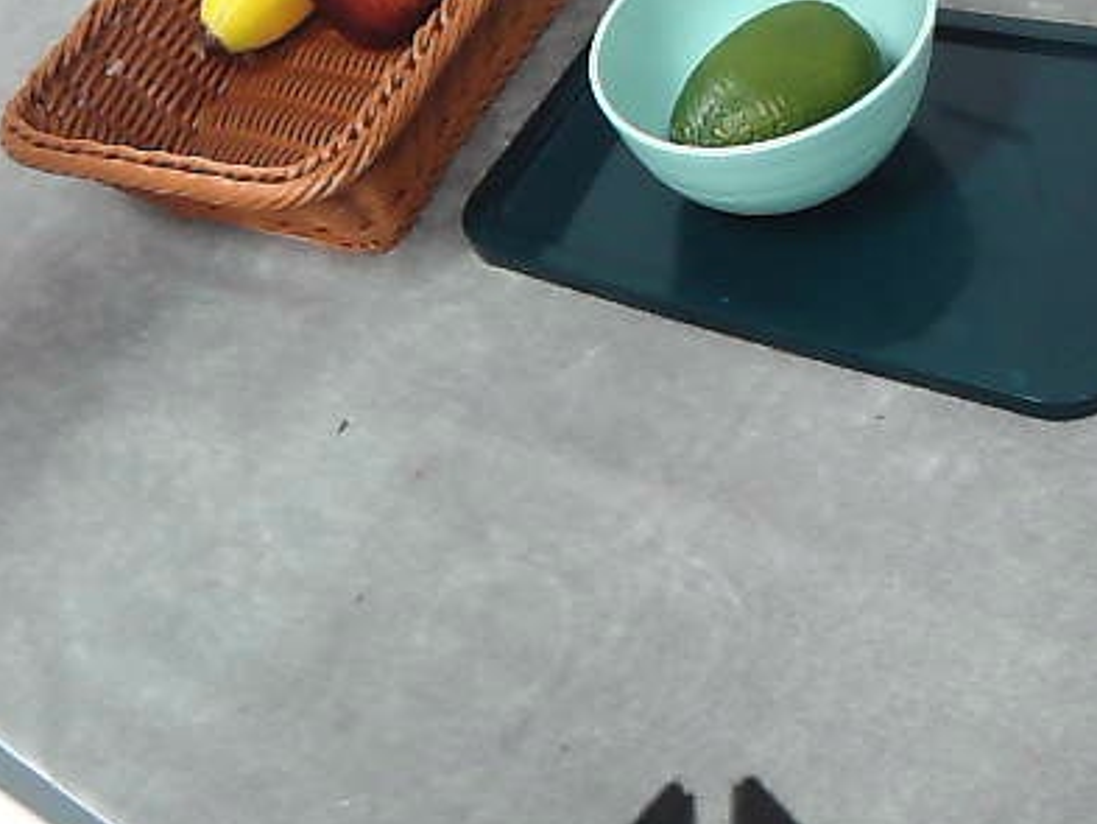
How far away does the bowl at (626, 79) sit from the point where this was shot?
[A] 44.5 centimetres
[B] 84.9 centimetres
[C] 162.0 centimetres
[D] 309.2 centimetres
A
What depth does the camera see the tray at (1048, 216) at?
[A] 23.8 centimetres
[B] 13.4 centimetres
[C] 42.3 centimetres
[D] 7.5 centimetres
C
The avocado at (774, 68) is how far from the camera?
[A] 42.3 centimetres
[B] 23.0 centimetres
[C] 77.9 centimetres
A
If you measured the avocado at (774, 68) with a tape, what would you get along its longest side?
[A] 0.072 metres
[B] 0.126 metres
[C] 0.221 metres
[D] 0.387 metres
A
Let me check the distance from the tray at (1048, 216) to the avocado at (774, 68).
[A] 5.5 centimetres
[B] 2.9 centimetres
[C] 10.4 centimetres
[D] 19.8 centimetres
C
